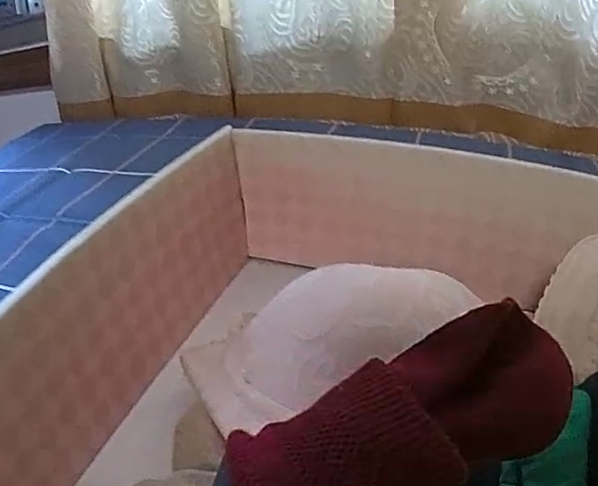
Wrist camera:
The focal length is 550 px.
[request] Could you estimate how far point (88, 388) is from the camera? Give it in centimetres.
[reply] 21.5 centimetres
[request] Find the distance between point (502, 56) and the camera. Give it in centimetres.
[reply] 47.0 centimetres
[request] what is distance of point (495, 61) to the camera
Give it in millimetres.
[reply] 475 millimetres
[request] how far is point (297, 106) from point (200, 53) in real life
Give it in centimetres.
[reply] 12.2 centimetres
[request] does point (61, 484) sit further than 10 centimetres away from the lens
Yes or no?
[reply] yes
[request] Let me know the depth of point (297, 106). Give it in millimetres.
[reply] 571 millimetres
